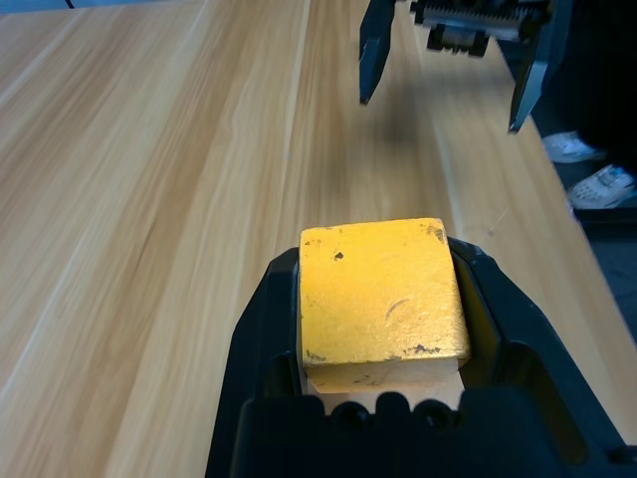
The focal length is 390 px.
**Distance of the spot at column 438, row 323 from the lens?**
Roughly 0.097 m

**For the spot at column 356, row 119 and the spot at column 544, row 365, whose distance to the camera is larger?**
The spot at column 356, row 119

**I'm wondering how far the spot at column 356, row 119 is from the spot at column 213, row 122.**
Roughly 0.143 m

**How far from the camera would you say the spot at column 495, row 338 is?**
Roughly 0.080 m

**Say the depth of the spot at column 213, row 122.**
Roughly 0.392 m

